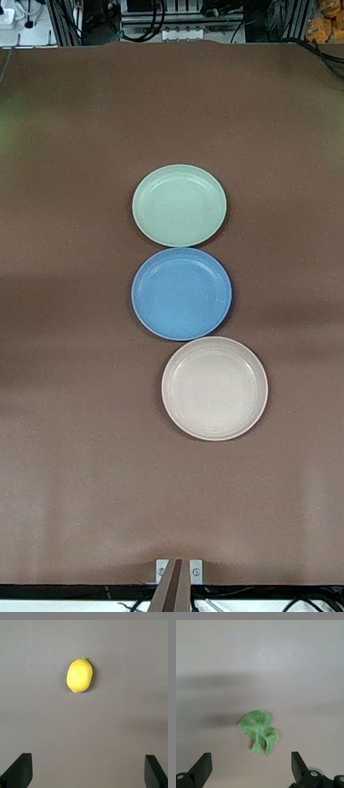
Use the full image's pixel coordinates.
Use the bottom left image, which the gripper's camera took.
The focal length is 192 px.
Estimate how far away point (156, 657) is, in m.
0.501
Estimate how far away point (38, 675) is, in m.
0.531
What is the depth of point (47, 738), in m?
0.548
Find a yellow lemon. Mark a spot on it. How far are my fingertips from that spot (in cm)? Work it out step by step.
Where the fingertips would meet: pixel (88, 764), depth ≈ 16.4 cm
Yellow lemon: pixel (80, 675), depth ≈ 46.7 cm
Forward = object depth - fingertip depth = 46.7 - 16.4 = 30.3 cm
Right of the fingertips ≈ -4.0 cm
Down from the fingertips ≈ -10.3 cm
Distance = √(forward² + right² + down²) = √(30.3² + (-4.0)² + (-10.3)²) = 32.3 cm
